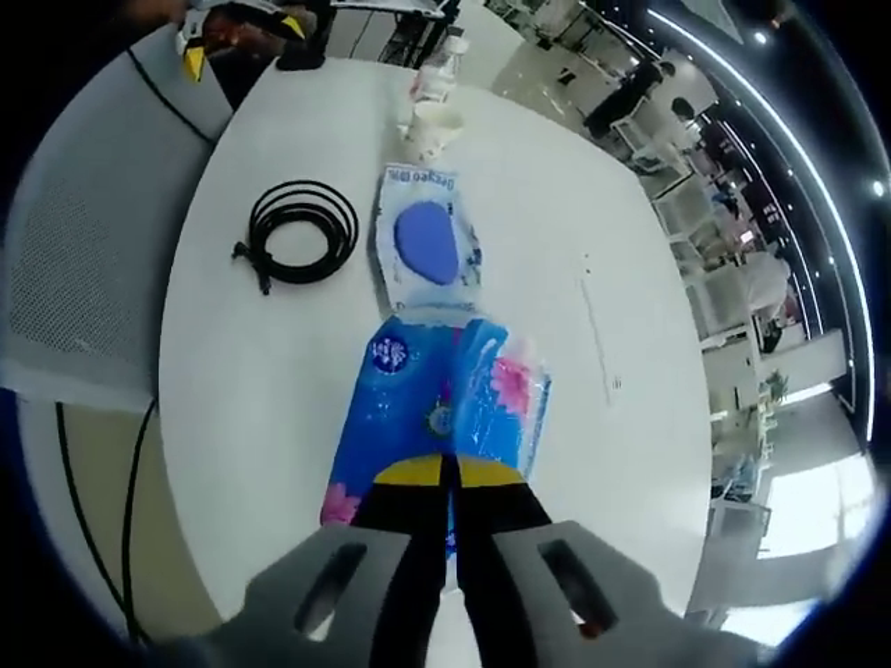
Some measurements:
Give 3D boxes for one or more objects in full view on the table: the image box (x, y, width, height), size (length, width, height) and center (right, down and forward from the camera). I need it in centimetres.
1. coiled black cable: [232, 180, 126, 115]; [14.2, 12.6, 2.7]; [-15.9, -11.1, 25.8] cm
2. blue white packet: [374, 163, 108, 149]; [19.7, 12.8, 2.1]; [-1.7, -11.8, 33.0] cm

